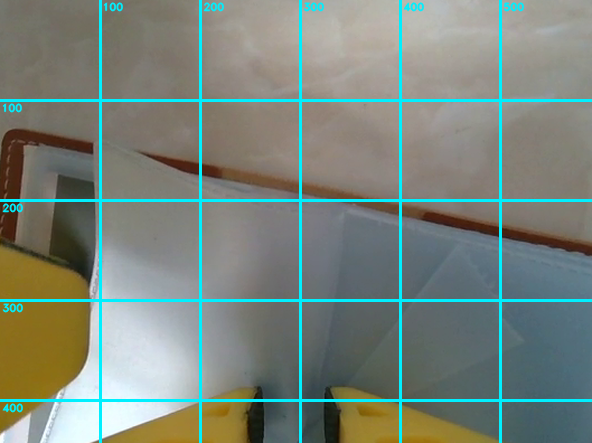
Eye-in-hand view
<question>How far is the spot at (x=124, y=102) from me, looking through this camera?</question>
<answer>10.6 centimetres</answer>
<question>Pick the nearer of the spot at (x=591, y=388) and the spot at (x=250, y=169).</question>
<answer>The spot at (x=591, y=388)</answer>
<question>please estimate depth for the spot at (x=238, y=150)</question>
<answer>9.9 centimetres</answer>
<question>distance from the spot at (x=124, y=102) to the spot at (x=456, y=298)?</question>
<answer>8.6 centimetres</answer>
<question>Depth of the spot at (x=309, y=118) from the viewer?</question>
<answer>9.5 centimetres</answer>
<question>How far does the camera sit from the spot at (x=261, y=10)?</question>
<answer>9.6 centimetres</answer>
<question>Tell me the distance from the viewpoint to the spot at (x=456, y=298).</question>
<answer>8.1 centimetres</answer>
